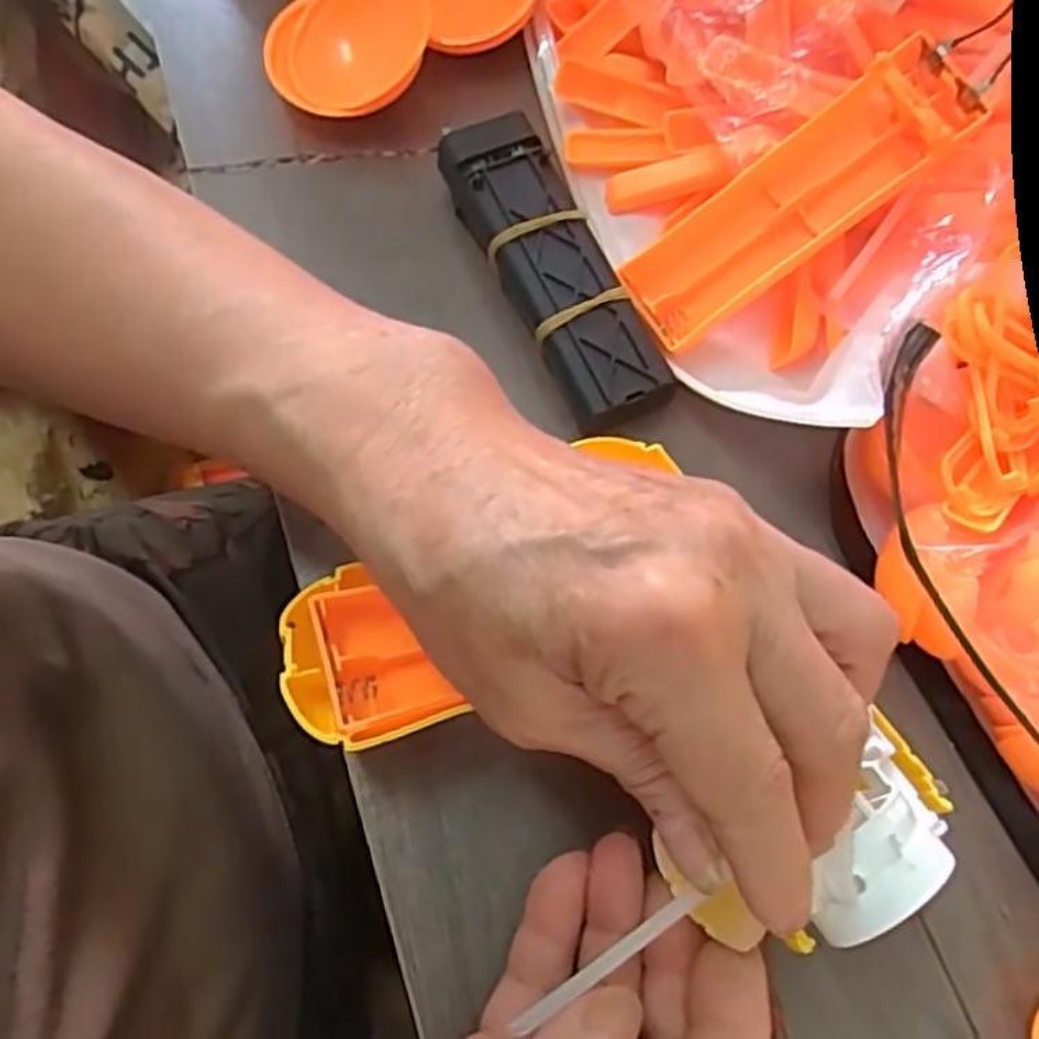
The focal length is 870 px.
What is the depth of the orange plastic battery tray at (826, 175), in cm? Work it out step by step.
Edge pixels: (648, 322), (955, 70)
True span ≈ 12.4 cm
Span in pixels = √((955 − 648)² + (322 − 70)²) = 397 px
Distance from the camera = focal length × true span / span in pixels = 870 × 12.4 / 397 = 27.2 cm
